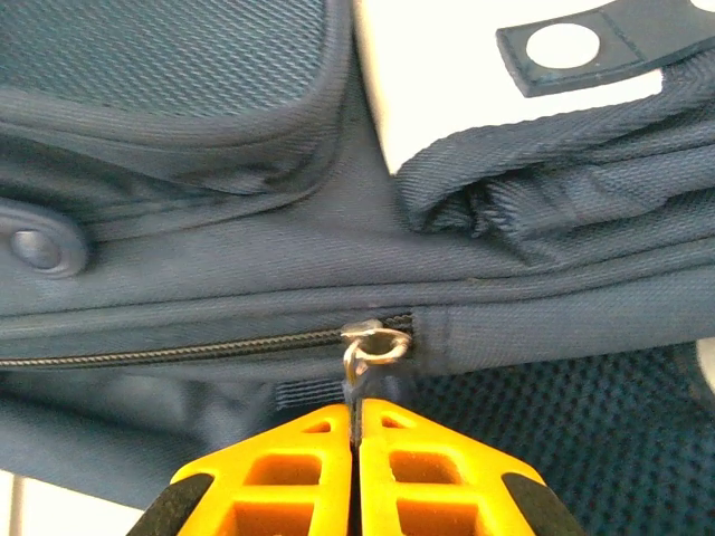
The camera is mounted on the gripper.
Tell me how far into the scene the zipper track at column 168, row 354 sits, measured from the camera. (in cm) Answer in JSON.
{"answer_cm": 12.0}
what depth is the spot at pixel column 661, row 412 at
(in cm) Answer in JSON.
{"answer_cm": 12.2}
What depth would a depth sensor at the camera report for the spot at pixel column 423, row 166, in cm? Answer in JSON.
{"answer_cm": 10.6}
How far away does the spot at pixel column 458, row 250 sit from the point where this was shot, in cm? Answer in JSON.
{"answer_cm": 10.6}
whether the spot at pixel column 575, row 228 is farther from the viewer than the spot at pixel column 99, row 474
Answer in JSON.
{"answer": false}
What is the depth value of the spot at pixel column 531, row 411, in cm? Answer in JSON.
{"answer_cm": 12.5}
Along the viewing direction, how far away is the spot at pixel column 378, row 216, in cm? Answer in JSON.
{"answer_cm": 11.3}
